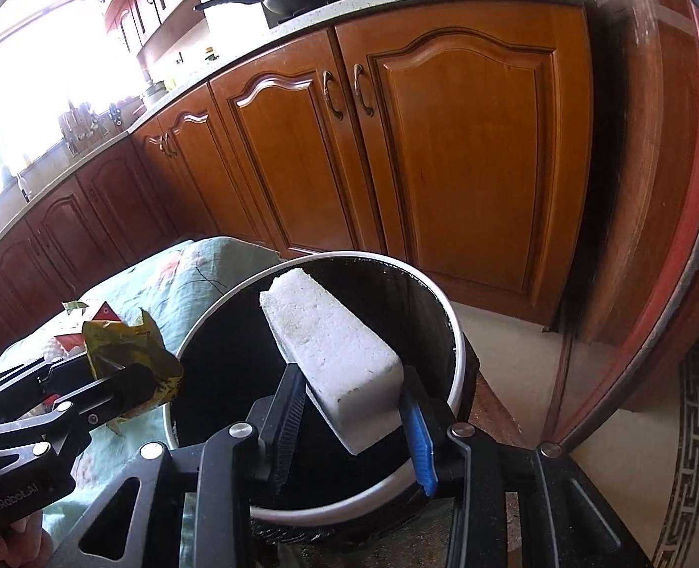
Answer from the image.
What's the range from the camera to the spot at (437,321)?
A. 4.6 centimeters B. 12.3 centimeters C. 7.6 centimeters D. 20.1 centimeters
D
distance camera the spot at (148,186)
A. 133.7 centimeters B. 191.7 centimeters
A
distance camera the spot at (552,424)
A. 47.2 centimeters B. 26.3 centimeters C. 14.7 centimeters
A
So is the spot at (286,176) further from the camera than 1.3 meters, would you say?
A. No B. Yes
A
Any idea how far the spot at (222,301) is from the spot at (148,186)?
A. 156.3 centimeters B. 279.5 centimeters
A
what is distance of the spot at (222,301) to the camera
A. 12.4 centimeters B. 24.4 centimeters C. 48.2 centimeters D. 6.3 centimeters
B
